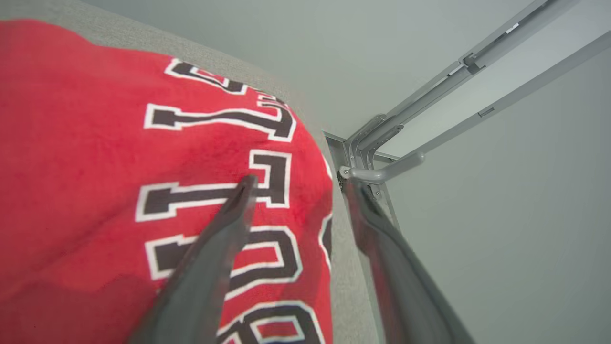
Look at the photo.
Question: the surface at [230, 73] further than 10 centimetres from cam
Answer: yes

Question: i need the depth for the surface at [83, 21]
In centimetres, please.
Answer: 19.9 centimetres

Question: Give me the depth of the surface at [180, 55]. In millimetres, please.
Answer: 250 millimetres

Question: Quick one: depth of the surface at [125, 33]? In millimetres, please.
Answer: 221 millimetres

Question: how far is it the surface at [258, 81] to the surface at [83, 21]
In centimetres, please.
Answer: 17.8 centimetres

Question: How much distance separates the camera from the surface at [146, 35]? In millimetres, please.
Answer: 236 millimetres

